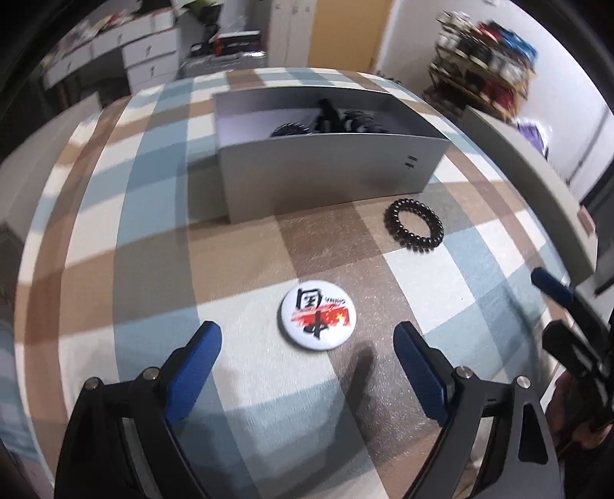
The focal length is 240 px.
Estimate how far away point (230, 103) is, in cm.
15.9
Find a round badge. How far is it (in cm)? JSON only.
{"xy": [318, 314], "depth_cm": 12.9}
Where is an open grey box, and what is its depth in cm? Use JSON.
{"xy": [325, 177], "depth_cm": 15.1}
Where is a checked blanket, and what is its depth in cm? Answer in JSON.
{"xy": [115, 268], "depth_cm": 12.9}
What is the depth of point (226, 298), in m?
0.133
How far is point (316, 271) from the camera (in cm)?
15.0
